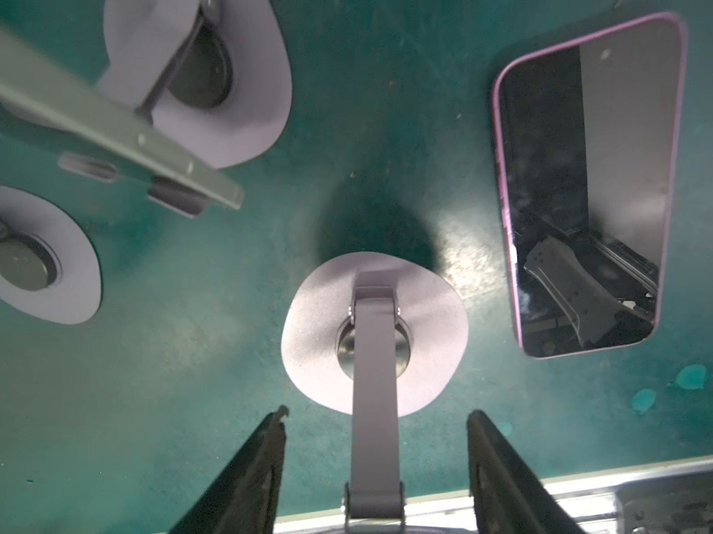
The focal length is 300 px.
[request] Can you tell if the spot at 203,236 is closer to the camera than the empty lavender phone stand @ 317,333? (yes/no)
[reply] No
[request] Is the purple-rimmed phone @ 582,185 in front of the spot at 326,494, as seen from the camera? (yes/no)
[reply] Yes
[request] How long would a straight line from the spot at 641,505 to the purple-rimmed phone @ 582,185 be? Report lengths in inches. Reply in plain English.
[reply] The distance separating the spot at 641,505 and the purple-rimmed phone @ 582,185 is roughly 9.1 inches.
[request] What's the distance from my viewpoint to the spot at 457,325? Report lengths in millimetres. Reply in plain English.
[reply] In camera coordinates, the spot at 457,325 has a depth of 132 millimetres.
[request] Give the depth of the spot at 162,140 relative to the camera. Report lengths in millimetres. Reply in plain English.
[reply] The camera is separated from the spot at 162,140 by 68 millimetres.
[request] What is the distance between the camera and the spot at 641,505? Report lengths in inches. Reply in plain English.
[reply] The distance between the lens and the spot at 641,505 is 8.0 inches.
